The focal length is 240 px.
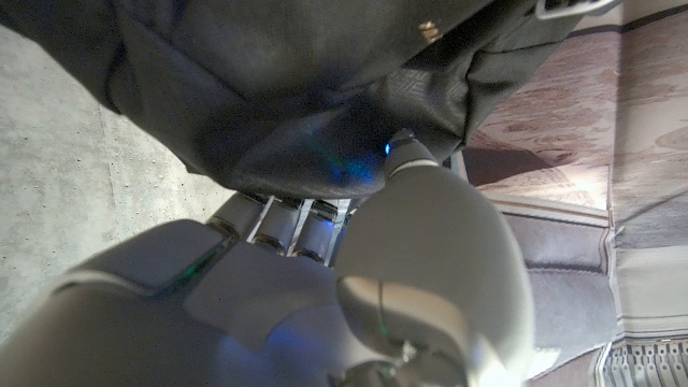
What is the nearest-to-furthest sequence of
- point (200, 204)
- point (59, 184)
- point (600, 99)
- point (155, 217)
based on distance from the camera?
point (59, 184)
point (600, 99)
point (155, 217)
point (200, 204)

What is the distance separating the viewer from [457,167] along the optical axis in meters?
0.31

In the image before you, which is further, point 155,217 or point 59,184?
point 155,217

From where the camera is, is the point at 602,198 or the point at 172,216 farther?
the point at 172,216

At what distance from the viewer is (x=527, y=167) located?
282 mm

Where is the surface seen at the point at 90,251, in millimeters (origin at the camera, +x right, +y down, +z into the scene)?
(-282, 54, 271)

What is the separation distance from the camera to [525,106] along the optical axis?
0.28 m

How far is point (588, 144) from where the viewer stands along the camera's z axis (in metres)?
0.28

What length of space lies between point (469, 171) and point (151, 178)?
440mm

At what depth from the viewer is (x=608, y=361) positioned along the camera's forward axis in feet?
1.00

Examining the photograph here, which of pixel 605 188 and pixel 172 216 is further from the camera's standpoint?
pixel 172 216

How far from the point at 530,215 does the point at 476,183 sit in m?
0.07

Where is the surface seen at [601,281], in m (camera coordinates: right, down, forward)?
(0.329, 0.095, 0.300)

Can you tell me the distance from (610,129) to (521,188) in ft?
0.40

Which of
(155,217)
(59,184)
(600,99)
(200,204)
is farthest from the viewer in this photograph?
(200,204)

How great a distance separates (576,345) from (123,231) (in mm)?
583

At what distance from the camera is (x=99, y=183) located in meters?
0.28

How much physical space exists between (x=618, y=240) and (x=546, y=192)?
12.6 cm

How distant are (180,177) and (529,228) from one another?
1.657 feet

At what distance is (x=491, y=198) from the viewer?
292mm

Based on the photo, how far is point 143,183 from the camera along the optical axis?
33.5cm

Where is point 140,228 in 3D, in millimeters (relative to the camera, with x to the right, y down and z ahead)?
(-271, 37, 325)

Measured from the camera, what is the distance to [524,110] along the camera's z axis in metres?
0.28
